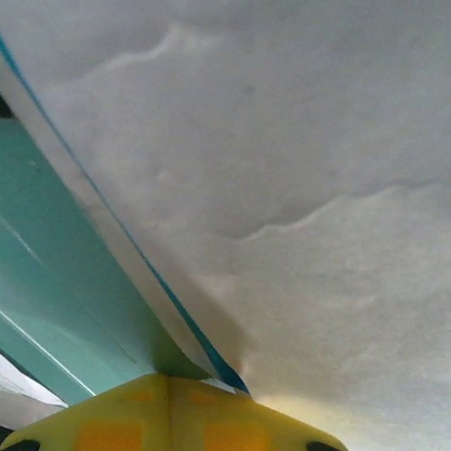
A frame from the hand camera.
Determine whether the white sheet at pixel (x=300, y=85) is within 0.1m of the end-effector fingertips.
yes
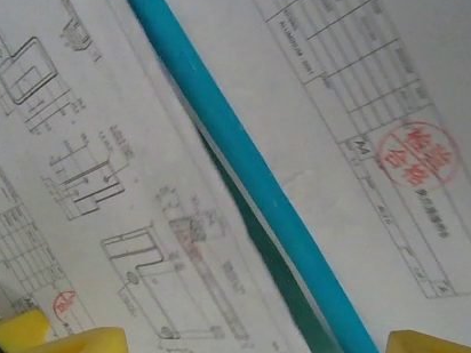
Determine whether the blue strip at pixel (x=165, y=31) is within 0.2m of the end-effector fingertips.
yes
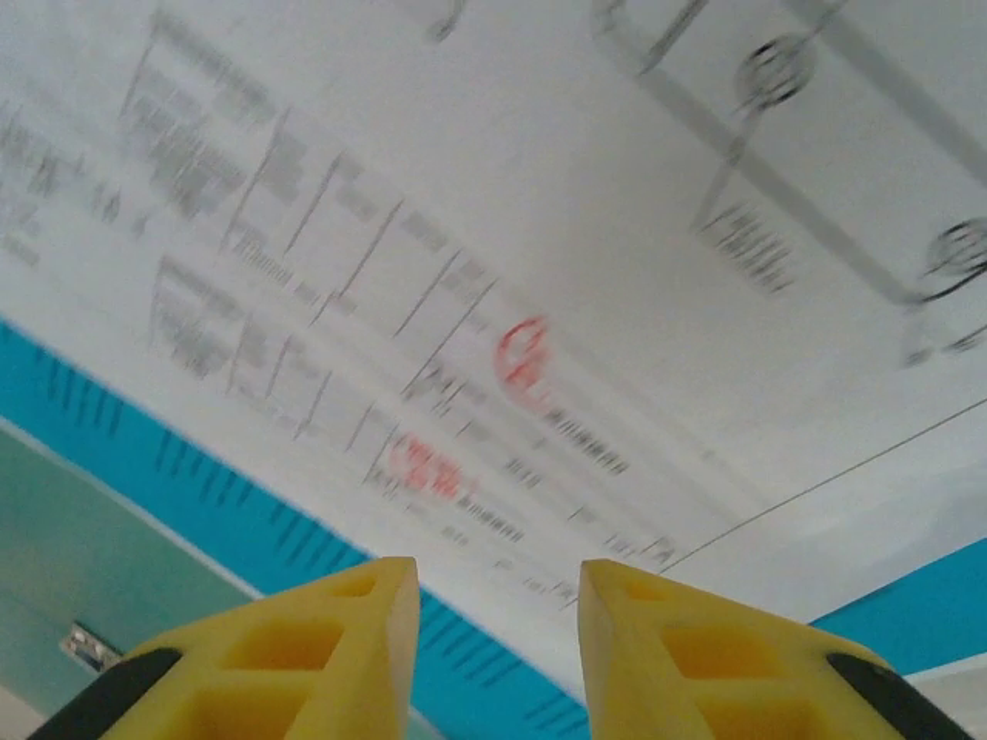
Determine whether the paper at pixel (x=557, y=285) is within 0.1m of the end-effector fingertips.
yes
